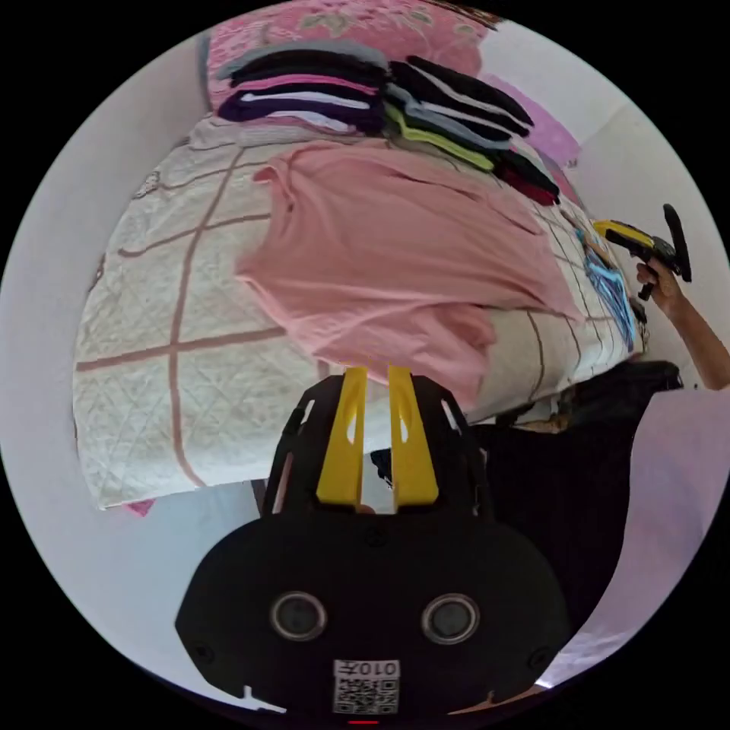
I want to know how far the spot at pixel (501, 225) is from the camera. About 38.1 cm
Which one is more in the foreground, the spot at pixel (496, 359) or the spot at pixel (245, 340)? The spot at pixel (245, 340)
Give me the depth of the spot at pixel (372, 330). About 27.2 cm
Could you tell me how far apart the spot at pixel (224, 393) and the spot at pixel (501, 225) really are? About 64.7 cm
